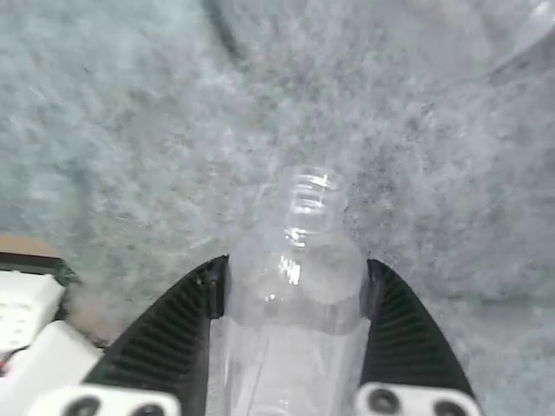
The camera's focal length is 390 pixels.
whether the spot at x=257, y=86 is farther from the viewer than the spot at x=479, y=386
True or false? False
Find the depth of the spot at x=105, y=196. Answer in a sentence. It's about 15.0 cm away.
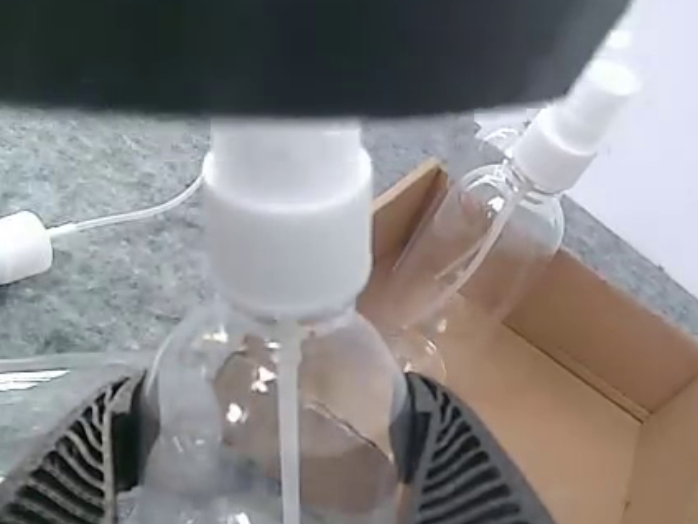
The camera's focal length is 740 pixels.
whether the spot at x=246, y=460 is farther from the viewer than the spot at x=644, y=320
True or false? False
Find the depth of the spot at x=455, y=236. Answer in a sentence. It's about 26.6 cm away.
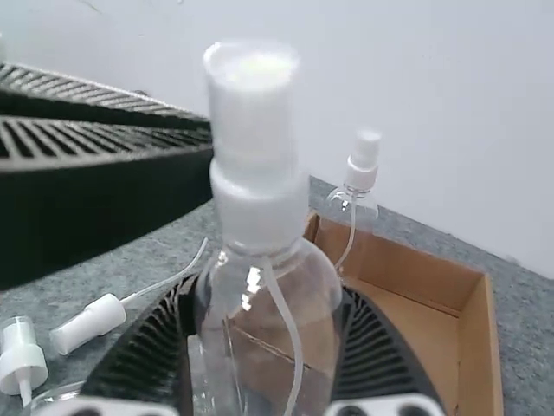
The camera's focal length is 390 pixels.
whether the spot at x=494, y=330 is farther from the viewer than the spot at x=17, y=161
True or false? True
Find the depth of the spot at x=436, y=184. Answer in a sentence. It's about 46.3 cm away.
